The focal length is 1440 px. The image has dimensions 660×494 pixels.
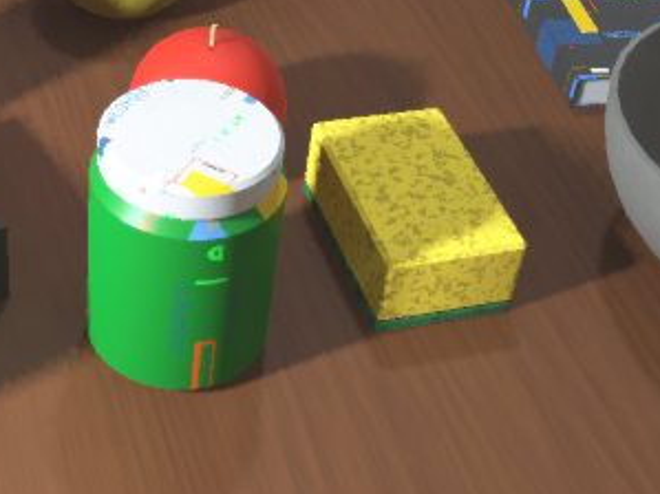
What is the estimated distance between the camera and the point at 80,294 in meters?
0.603

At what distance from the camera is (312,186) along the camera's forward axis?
65.8 cm

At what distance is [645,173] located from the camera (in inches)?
23.45

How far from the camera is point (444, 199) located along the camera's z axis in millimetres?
617

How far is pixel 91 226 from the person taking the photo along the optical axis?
1.762 feet

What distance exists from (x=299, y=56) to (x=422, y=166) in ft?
0.486

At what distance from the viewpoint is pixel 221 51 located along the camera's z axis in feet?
2.071

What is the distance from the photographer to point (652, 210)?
1.971 feet

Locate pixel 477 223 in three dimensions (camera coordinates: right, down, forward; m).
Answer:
(0.062, -0.010, 0.608)

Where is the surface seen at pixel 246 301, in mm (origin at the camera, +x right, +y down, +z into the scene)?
(-32, 21, 544)

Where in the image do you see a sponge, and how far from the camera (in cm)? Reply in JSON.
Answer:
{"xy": [411, 219], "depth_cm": 60.5}

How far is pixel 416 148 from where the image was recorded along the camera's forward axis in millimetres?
641
